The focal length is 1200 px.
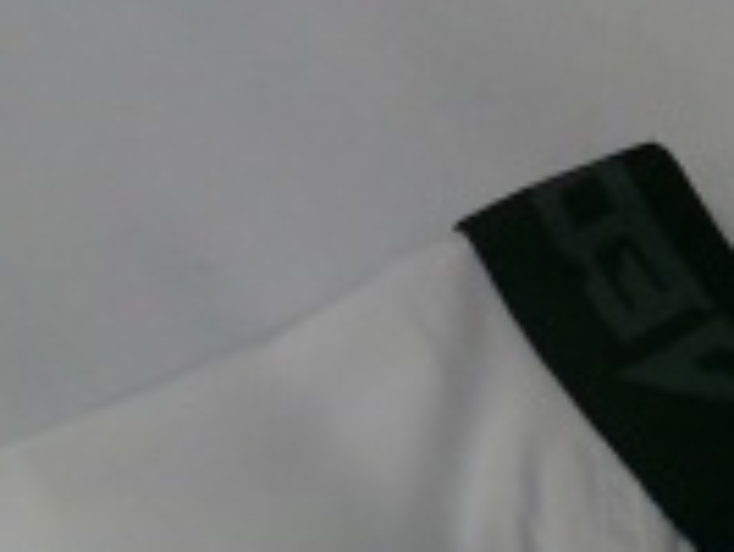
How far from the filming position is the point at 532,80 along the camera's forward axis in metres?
0.225

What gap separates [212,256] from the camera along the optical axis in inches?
8.15

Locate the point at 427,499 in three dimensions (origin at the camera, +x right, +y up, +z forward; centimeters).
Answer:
(0.9, -3.3, 17.8)

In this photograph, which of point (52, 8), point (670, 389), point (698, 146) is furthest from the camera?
point (52, 8)

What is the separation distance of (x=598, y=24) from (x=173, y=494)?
0.397 ft

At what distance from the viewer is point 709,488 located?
0.572 feet

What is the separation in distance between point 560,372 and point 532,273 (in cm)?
1.7

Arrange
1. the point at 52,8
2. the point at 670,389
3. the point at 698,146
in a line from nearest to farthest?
the point at 670,389, the point at 698,146, the point at 52,8

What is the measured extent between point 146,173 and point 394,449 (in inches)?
2.85

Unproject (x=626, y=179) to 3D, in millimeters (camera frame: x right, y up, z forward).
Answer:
(42, 16, 195)

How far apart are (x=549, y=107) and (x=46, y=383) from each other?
0.102 metres

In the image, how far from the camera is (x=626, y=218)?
193 millimetres

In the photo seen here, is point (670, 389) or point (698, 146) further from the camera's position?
point (698, 146)

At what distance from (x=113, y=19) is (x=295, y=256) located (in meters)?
0.073

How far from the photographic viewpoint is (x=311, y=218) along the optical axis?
0.210 meters

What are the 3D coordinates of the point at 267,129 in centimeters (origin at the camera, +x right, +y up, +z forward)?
(-1.9, 2.7, 22.3)

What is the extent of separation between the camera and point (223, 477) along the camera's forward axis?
182mm

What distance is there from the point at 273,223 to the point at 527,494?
0.066 m

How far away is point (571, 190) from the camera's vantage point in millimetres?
195

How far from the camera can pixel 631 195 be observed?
0.637 ft

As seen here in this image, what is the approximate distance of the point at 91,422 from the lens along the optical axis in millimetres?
189
